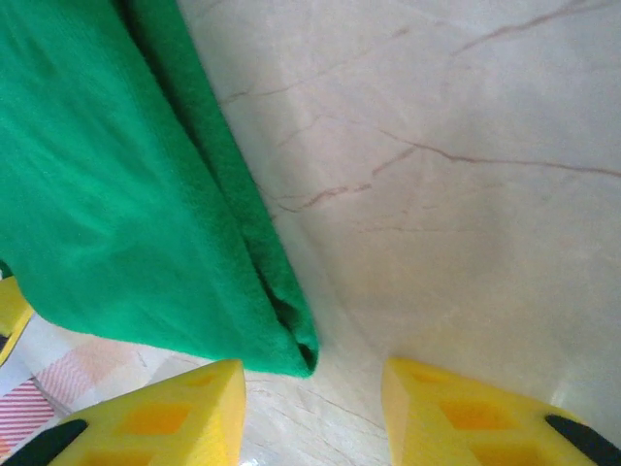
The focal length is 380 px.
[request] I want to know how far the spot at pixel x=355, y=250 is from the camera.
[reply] 0.081 m
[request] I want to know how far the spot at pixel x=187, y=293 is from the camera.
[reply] 0.120 m
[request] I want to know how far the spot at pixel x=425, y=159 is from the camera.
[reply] 0.063 m
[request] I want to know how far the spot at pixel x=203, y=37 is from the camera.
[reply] 0.078 m
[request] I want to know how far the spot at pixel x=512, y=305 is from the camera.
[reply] 0.065 m
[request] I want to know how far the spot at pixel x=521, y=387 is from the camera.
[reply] 0.072 m
